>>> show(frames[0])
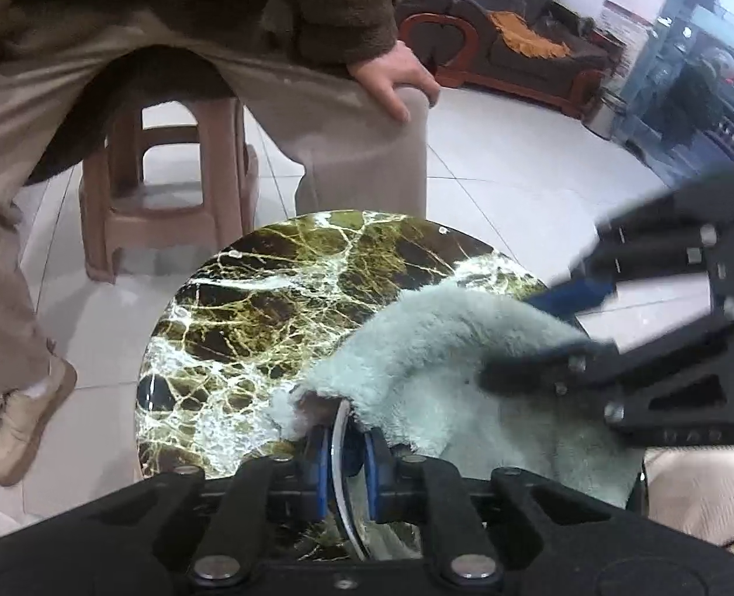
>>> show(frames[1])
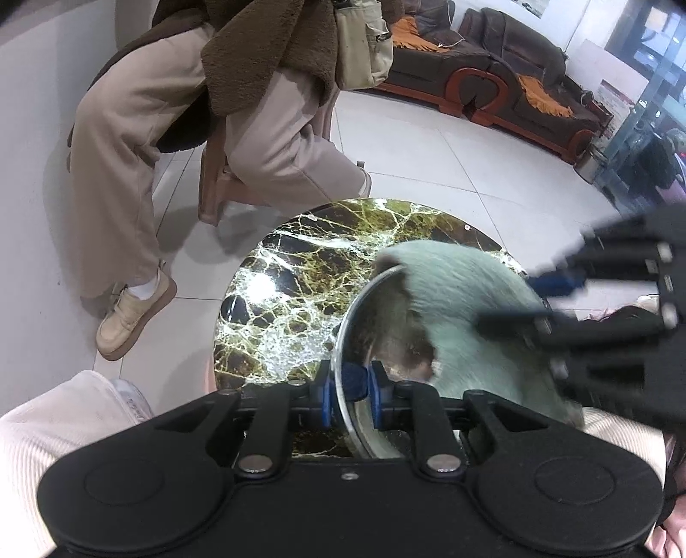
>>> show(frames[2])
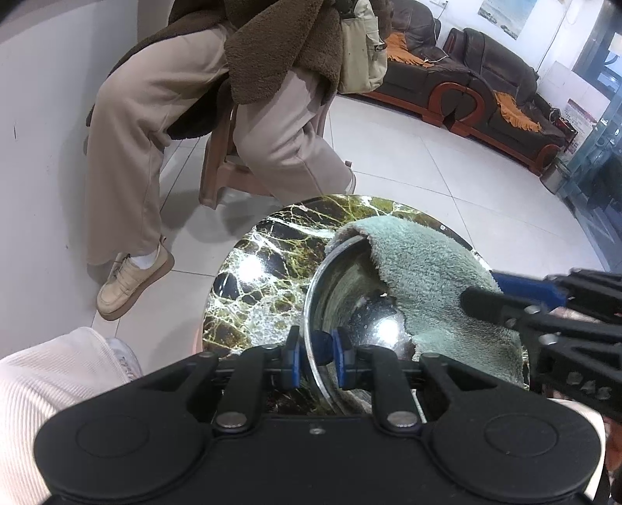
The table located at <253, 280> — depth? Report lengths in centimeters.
21.9
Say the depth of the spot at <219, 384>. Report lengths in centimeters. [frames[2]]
8.5
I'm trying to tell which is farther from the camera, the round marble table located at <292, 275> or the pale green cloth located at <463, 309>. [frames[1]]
round marble table
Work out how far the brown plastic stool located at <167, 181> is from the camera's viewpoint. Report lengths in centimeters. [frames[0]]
106.5
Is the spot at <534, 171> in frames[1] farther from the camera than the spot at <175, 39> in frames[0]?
yes
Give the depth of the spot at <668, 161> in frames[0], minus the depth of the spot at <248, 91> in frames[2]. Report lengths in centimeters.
176.8
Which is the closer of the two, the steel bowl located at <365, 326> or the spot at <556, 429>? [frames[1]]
spot at <556, 429>
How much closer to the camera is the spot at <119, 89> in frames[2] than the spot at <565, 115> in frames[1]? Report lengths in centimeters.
122.8
